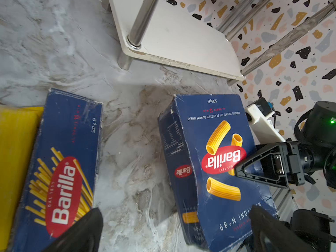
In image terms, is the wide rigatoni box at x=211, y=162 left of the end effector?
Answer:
No
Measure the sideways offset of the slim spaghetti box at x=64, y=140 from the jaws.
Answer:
Left by 14.8 cm
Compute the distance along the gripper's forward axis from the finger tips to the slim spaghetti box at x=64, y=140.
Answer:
10.6 cm
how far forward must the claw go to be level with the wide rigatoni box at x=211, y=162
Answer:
11.2 cm
